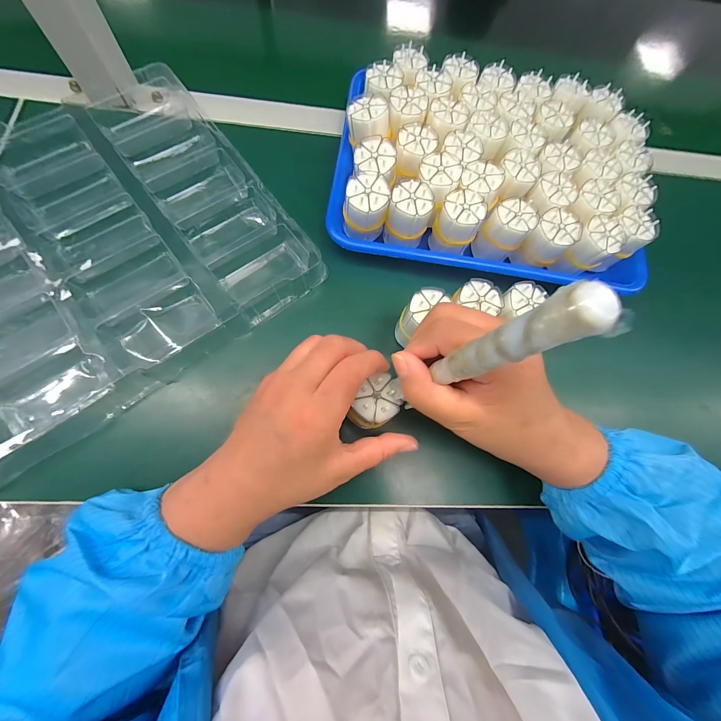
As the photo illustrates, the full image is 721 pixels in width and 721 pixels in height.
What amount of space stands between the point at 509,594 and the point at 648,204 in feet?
1.261

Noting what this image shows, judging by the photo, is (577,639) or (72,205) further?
(72,205)

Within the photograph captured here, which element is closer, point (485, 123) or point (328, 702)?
point (328, 702)

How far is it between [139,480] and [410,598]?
0.754ft

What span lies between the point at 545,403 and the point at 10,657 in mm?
340

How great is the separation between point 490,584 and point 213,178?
0.471 m

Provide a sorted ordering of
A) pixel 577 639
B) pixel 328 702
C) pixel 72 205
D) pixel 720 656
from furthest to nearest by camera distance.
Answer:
pixel 72 205 > pixel 577 639 > pixel 720 656 > pixel 328 702

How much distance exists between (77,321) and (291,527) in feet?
0.991

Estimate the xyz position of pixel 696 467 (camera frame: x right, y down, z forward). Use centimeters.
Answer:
(21.5, 6.8, 19.7)

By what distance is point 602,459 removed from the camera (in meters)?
0.202

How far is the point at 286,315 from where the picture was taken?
1.013 feet

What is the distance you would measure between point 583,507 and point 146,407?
0.339 m

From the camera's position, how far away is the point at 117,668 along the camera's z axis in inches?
7.16

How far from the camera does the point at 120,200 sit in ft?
1.014

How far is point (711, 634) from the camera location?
0.664 feet

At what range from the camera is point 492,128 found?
303 mm

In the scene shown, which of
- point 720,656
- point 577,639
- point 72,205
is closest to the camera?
point 720,656

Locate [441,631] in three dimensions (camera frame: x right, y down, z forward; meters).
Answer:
(0.056, 0.186, 0.211)

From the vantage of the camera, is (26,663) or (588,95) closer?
(26,663)

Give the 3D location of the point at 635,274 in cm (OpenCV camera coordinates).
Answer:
(28.5, -8.9, 31.9)

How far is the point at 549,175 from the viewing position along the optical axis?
29.3 cm

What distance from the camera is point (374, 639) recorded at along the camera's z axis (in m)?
0.204

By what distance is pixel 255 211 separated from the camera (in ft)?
1.045
